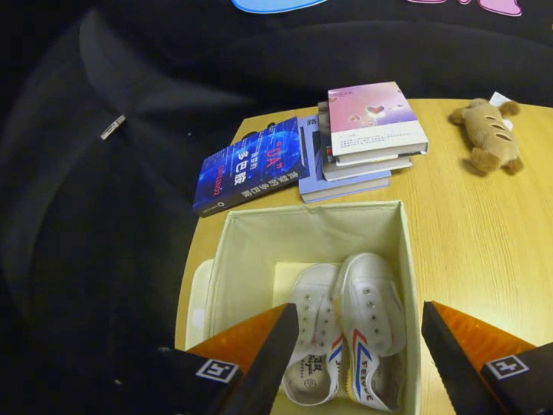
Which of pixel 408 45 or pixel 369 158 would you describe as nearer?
pixel 369 158

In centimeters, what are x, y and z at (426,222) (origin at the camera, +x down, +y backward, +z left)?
(2.9, -34.9, -23.6)

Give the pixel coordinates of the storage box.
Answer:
[313,232]

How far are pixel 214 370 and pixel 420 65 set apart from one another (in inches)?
29.65

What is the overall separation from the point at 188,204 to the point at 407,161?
77.6cm

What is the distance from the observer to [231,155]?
1.788 ft

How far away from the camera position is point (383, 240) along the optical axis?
279 millimetres

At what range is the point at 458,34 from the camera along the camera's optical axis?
361 millimetres

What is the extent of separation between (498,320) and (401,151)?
13.48 inches

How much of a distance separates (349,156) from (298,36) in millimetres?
423

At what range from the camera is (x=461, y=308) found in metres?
0.257

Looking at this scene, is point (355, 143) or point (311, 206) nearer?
point (311, 206)

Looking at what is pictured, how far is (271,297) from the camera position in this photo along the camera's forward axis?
37.2 cm

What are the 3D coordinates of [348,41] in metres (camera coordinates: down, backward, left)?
(-0.475, -0.484, -0.134)

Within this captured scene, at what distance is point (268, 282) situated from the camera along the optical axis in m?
0.371

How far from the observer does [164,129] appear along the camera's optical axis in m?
0.784

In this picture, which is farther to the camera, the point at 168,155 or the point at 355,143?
the point at 168,155

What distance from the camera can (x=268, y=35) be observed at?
0.504 meters
